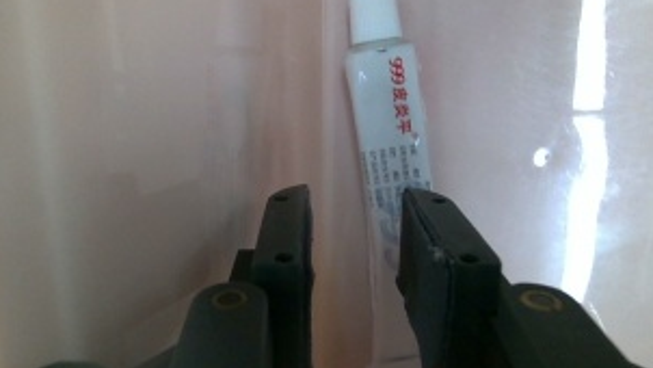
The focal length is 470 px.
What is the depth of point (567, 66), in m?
0.14
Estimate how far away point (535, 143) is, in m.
0.15
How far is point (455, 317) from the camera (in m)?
0.08
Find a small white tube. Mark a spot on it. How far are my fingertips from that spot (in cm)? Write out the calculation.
Where the fingertips would meet: pixel (352, 226), depth ≈ 11.2 cm
Small white tube: pixel (388, 167), depth ≈ 14.4 cm
Ahead = object depth − fingertip depth = 14.4 − 11.2 = 3.2 cm
Right of the fingertips ≈ 1.3 cm
Down from the fingertips ≈ -1.6 cm
Distance = √(ahead² + right² + down²) = √(3.2² + 1.3² + (-1.6)²) = 3.8 cm
